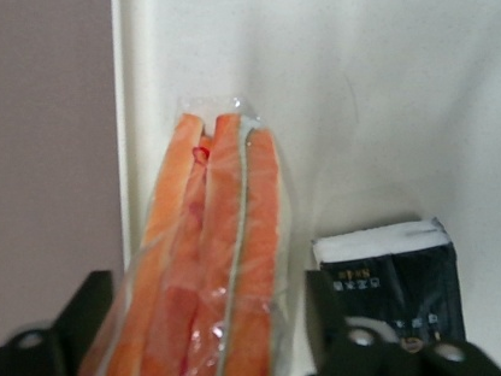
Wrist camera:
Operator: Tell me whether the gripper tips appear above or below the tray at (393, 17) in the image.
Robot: Below
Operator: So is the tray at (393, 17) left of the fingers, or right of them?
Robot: Right
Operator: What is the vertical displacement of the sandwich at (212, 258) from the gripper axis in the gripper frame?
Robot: Up 1.4 cm
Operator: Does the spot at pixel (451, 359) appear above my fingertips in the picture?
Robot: No
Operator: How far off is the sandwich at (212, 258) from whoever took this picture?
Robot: ~14.2 cm
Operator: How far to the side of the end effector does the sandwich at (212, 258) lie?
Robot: Right 0.1 cm
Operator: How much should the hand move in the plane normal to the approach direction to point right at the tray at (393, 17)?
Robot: Right 6.9 cm / up 9.2 cm
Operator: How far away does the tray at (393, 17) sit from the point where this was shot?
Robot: ~18.0 cm
